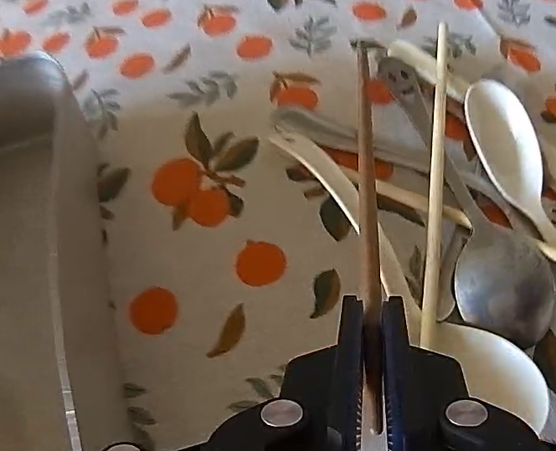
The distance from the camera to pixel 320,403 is 90 mm.
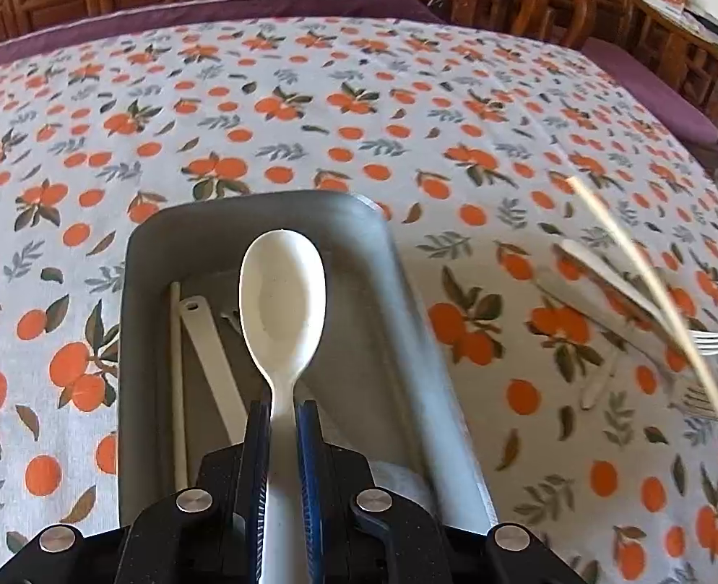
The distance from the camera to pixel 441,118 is 391 mm.
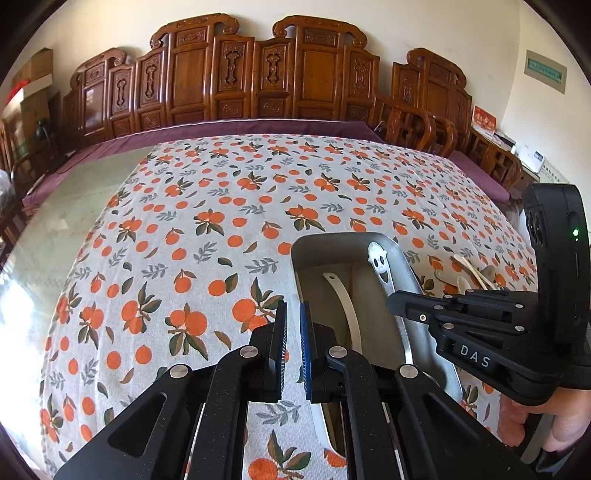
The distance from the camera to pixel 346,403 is 61 mm.
